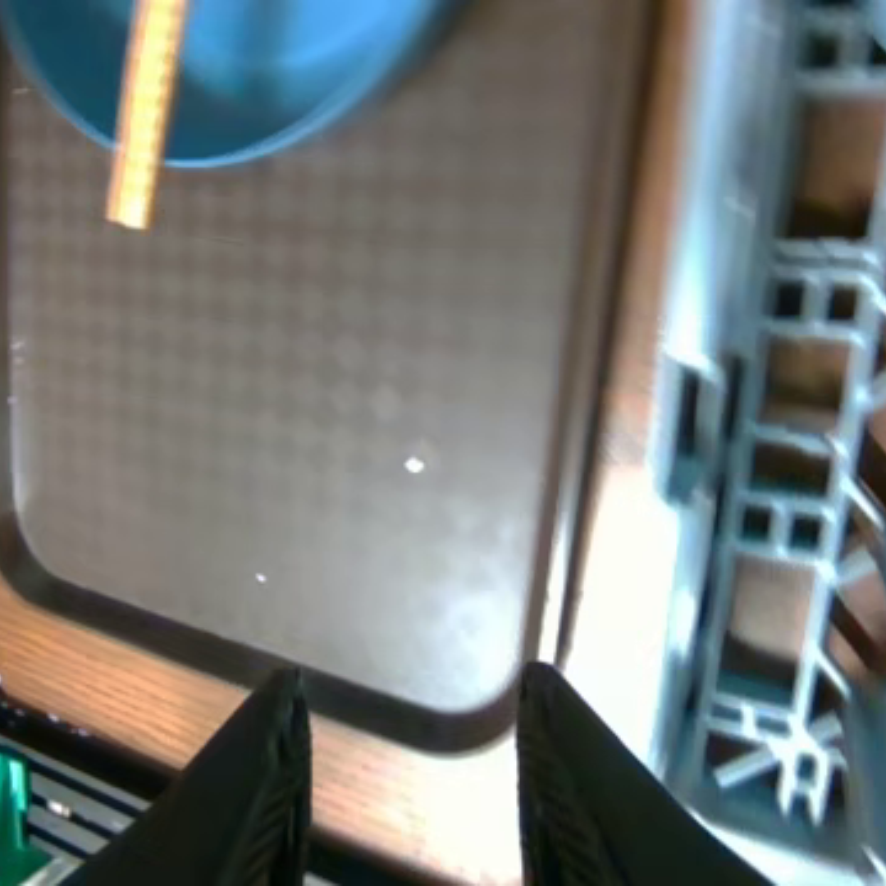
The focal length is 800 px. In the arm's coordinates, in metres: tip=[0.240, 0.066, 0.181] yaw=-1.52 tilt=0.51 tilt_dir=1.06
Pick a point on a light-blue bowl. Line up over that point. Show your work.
Light-blue bowl: pixel (289, 60)
Going straight down, the gripper lands at: (644, 457)
Gap right in the image ≈ -0.133 m
Gap up in the image ≈ 0.139 m
Image right, in the arm's axes = (cos(yaw), sin(yaw)) = (cos(-1.52), sin(-1.52)) = (0.051, -0.999)
Image up, in the arm's axes = (-sin(yaw), cos(yaw)) = (0.999, 0.051)
Move = gap right × image right + gap up × image up = -0.133 × (0.051, -0.999) + 0.139 × (0.999, 0.051) = (0.132, 0.140) m
Target = tip + move = (0.240, 0.066) + (0.132, 0.140) = (0.372, 0.206) m
Distance to move = √(0.132² + 0.140²) = 0.192 m
Lined up before the move (within 0.02 m)? 0.192 ≥ 0.02, so no
